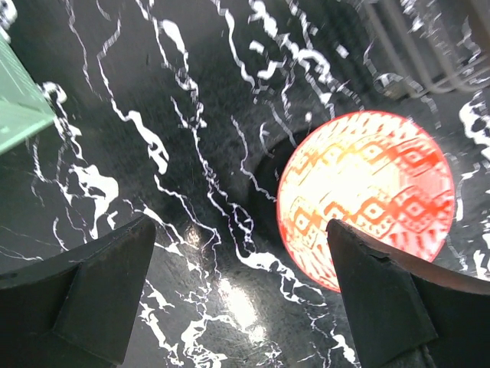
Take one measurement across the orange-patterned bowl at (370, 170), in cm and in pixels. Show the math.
Actual size ~ 11.7 cm
Edge pixels: (278, 223), (449, 168)
Apparent size = sqrt((449 - 278)**2 + (223 - 168)**2) = 180 px
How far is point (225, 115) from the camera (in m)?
0.235
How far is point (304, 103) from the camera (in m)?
0.239
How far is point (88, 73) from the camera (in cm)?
22.5
